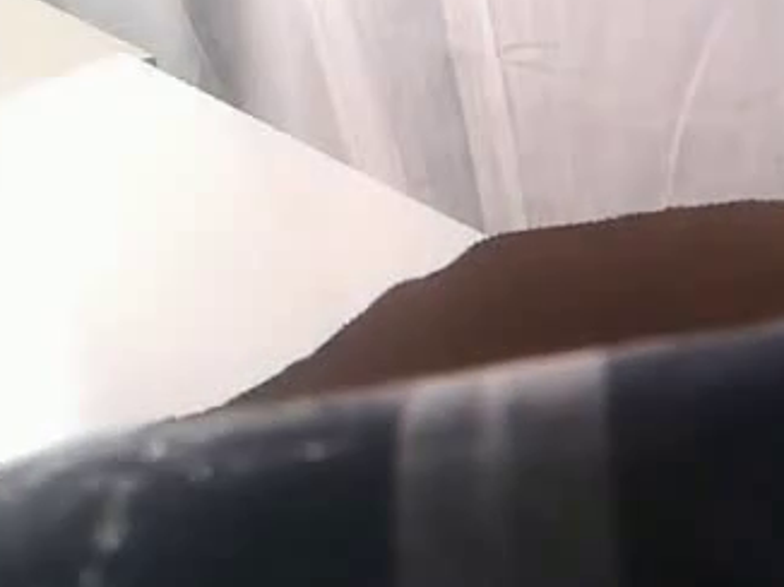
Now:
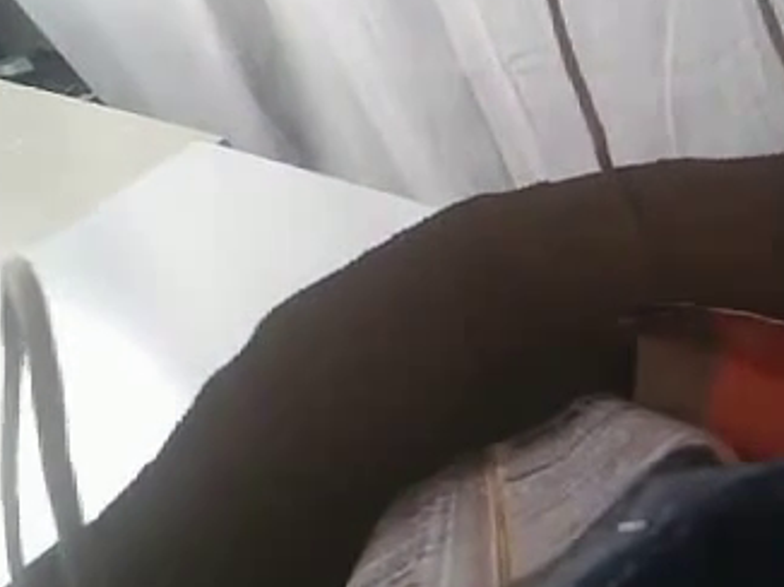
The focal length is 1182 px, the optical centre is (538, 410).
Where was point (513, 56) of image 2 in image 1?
[510, 44]
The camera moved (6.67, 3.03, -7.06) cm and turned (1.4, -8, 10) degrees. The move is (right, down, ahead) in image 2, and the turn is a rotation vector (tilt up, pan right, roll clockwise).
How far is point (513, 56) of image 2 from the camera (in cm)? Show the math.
Same point in image 1: (510, 44)
Lens distortion: small
With the camera's turn undone = (510, 44) rotated by (-1.4, 8, -10) degrees = (614, 70)
Shift in x = 614 - 513 = 101 px
Pixels from centre = 614 - 538 = 76 px
Depth = (focal length × move right - pixels from centre × move ahead) / shift = (1182 × 6.67 - 76 × (-7.06)) / 101 = (7883.94 - (-536.56)) / 101 = 8420.5 / 101 = 83.4 cm
